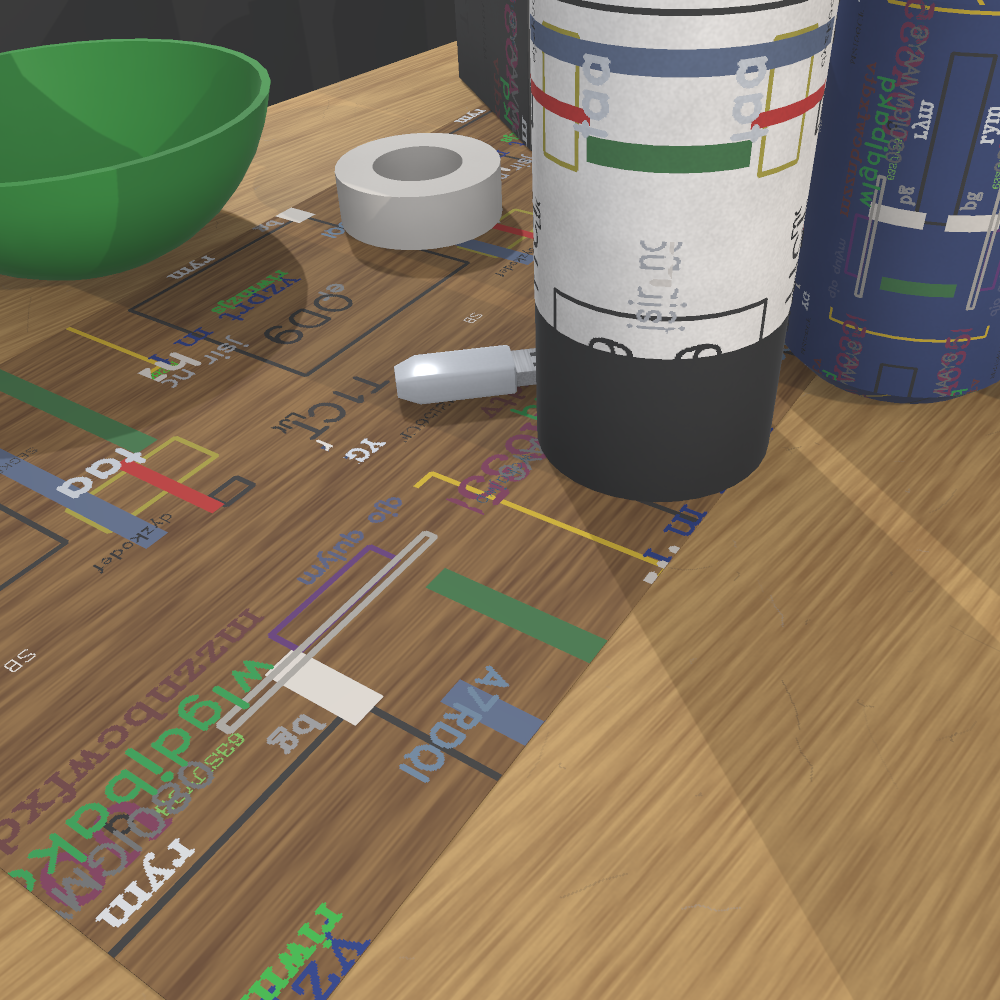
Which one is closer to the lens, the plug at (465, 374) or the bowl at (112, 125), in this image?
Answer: the plug
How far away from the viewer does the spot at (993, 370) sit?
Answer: 26.9 cm
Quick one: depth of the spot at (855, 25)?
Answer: 23.1 cm
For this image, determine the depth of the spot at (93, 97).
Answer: 40.2 cm
